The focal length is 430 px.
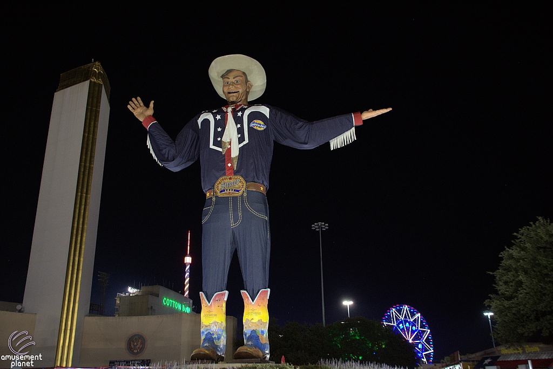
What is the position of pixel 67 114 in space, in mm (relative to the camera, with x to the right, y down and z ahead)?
(-7446, -2488, 15383)

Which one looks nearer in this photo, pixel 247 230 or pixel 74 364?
pixel 247 230

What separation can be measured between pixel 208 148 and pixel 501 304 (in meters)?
11.9

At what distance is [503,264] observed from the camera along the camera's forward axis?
14930 millimetres

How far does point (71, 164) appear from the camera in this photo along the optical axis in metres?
14.7

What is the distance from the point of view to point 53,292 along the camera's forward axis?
13477 mm

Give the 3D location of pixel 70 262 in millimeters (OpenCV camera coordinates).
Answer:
(-6515, 2468, 13672)

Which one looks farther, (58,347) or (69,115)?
(69,115)

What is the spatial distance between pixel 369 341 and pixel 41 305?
11239 mm

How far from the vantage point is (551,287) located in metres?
12.8

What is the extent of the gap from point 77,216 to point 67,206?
1.49 ft

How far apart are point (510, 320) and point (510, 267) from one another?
178cm

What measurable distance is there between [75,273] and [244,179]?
8952mm

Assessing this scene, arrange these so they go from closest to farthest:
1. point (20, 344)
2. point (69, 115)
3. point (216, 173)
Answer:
point (216, 173), point (20, 344), point (69, 115)

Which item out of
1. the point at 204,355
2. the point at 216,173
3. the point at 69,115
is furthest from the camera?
the point at 69,115

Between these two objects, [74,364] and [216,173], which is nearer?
[216,173]

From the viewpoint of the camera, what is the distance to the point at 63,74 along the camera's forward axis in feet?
53.1

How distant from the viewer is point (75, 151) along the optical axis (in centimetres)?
1479

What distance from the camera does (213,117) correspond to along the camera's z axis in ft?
26.5

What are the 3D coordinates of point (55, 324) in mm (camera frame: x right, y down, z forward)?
(-6737, 4280, 13203)

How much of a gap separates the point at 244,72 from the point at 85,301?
10.4 meters

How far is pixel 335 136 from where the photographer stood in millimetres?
7711

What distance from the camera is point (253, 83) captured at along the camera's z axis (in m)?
8.70
